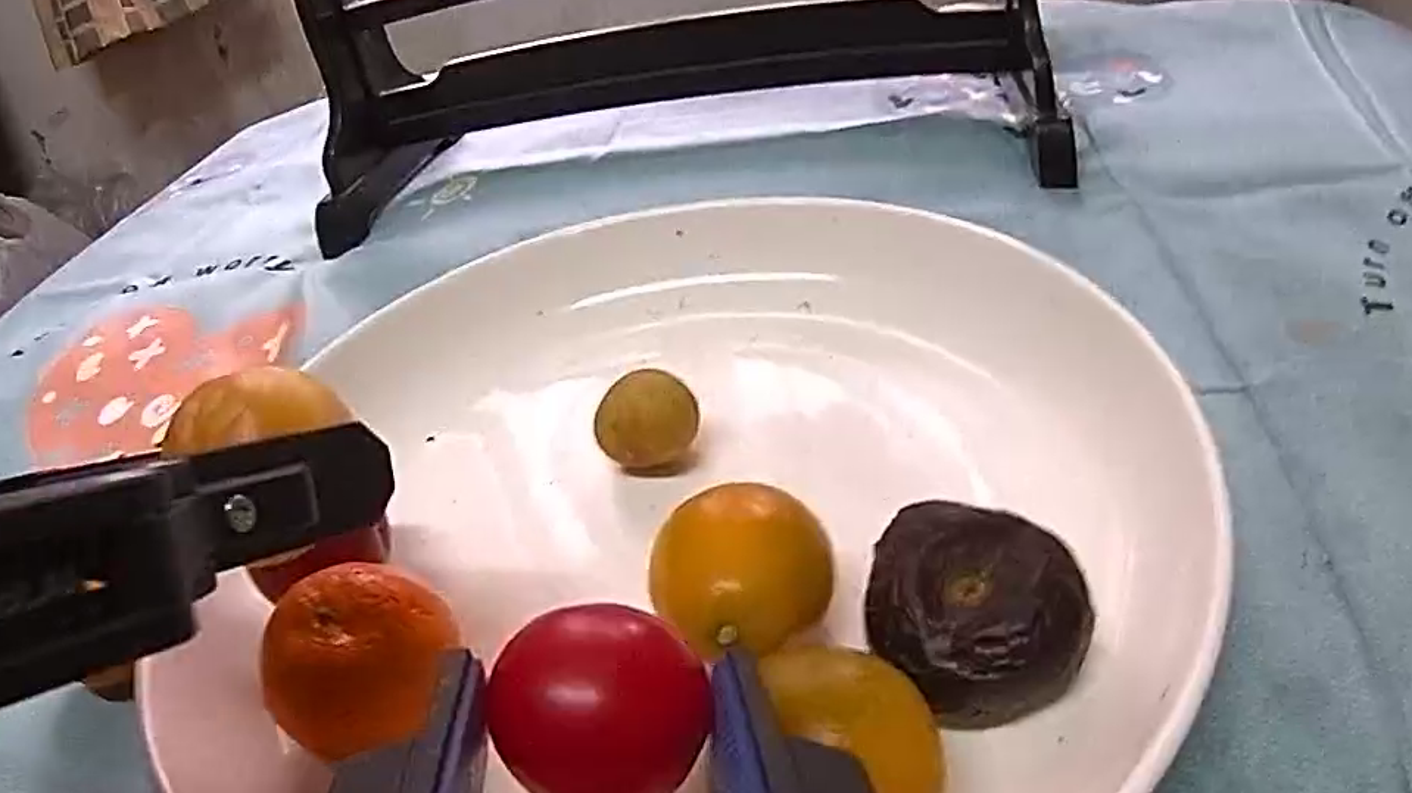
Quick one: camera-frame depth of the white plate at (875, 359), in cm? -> The estimated depth of the white plate at (875, 359) from the camera is 25.3 centimeters.
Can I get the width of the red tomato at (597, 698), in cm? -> Side to side, the width of the red tomato at (597, 698) is about 2.8 centimeters.
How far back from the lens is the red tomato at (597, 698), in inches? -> Seen from the camera, the red tomato at (597, 698) lies at a depth of 4.3 inches.
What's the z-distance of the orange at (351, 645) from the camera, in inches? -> In this image, the depth of the orange at (351, 645) is roughly 6.8 inches.
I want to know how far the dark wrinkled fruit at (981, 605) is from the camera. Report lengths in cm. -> In this image, the depth of the dark wrinkled fruit at (981, 605) is roughly 15.6 centimeters.
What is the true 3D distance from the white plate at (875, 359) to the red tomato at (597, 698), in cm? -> The white plate at (875, 359) and the red tomato at (597, 698) sit about 17.4 centimeters from each other.
